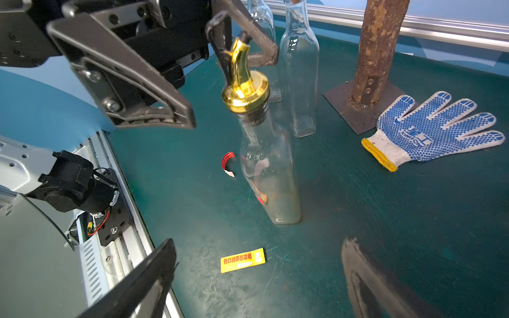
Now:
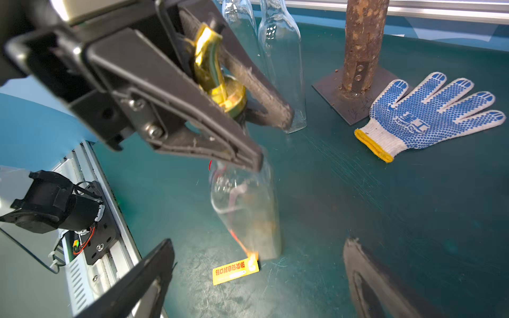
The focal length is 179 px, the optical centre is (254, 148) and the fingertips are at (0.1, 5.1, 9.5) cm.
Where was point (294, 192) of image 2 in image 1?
[301, 192]
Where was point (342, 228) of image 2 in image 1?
[345, 229]
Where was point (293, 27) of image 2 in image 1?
[313, 41]
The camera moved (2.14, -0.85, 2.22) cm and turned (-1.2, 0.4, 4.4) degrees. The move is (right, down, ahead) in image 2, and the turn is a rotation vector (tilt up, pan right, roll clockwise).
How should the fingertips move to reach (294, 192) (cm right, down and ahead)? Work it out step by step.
In image 1: (301, 192)
Lens distortion: small
Corrected for the turn = (301, 192) rotated by (1.2, -0.4, -4.4) degrees = (303, 184)
Disparity in x = 303 − 294 = 9 px, too small to triangulate
Depth ≈ 32.6 cm
Right of the camera ≈ 7.2 cm
Down from the camera ≈ 7.4 cm
From the fingertips = (right, down, depth) − fingertips = (7.2, 7.4, 32.6) − (0.1, 5.1, 9.5) = (7.1, 2.3, 23.1) cm
If I closed now, would that point be between the fingertips? no
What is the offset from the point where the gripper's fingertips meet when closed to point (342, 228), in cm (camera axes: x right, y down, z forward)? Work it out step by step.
In image 1: (345, 229)
Lens distortion: small
Corrected for the turn = (345, 229) rotated by (1.2, -0.4, -4.4) degrees = (348, 217)
Disparity in y = 217 − 228 = -11 px
Pixels from centre = 217 − 148 = 69 px
Depth = (focal length × move down − pixels from centre × move ahead) / disparity = (179 × (-0.85) − 69 × 2.22) / (-11) = (-152.15 − 153.18) / (-11) = -305.33 / (-11) = 27.8 cm
Right of the camera ≈ 13.7 cm
Down from the camera ≈ 11.7 cm
From the fingertips = (right, down, depth) − fingertips = (13.7, 11.7, 27.8) − (0.1, 5.1, 9.5) = (13.6, 6.6, 18.3) cm
If I closed now, would that point be between the fingertips? no
